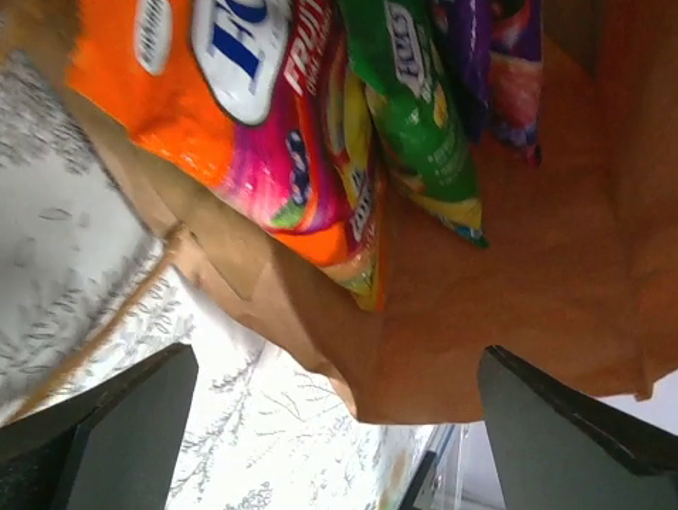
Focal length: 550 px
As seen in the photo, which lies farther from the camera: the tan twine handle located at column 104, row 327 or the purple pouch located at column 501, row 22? It would be the purple pouch.
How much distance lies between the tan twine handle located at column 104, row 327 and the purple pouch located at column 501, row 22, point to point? My estimate is 20.1cm.
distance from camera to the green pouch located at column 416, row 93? It's 19.0cm away.
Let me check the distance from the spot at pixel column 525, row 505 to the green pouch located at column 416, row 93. My estimate is 13.4cm.
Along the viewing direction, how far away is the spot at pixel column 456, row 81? 23.4cm, roughly.
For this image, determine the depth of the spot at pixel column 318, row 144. 18.8cm or so.
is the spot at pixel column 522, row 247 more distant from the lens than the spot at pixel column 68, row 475 yes
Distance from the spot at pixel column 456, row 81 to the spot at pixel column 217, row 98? That's roughly 12.4cm.
